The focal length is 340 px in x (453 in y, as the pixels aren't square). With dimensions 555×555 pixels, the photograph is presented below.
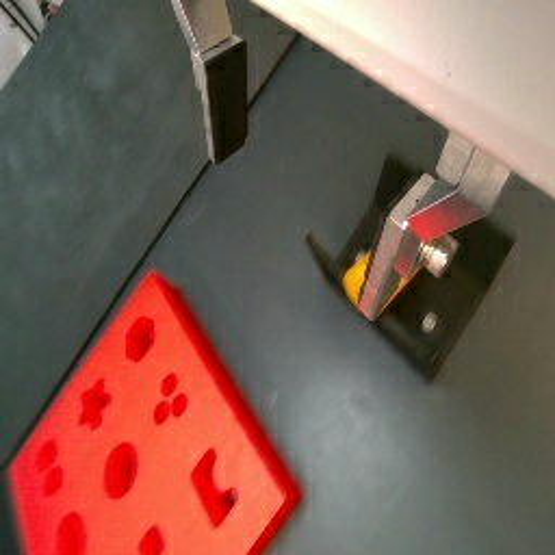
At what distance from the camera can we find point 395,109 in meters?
0.372

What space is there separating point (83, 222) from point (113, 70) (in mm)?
143

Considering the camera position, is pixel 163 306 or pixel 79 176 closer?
pixel 163 306

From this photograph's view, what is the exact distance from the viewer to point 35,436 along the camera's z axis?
371mm

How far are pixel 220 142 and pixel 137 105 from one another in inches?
12.06

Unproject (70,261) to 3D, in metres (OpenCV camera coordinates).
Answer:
(-0.252, -0.018, 0.423)

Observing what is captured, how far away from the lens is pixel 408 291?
1.008ft

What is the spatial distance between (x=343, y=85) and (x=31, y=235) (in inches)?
15.78

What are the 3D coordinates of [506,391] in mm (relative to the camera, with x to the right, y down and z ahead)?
(186, 66, 266)

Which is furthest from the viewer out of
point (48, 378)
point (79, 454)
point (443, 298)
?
point (48, 378)

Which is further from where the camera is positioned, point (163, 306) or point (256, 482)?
point (163, 306)

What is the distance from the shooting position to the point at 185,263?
42.3 centimetres

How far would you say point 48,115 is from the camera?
15.47 inches

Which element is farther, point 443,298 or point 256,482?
point 443,298

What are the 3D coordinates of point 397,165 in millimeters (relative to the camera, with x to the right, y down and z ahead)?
(118, -80, 314)

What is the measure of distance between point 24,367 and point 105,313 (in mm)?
109

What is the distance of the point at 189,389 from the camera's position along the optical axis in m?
0.314

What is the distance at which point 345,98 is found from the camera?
401 mm

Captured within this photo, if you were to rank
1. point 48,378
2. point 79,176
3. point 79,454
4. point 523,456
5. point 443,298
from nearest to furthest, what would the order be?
point 523,456
point 443,298
point 79,454
point 79,176
point 48,378

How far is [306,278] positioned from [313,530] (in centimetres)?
17.6

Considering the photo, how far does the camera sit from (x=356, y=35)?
0.238 ft

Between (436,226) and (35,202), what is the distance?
1.487ft

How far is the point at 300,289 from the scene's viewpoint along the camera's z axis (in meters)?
0.356
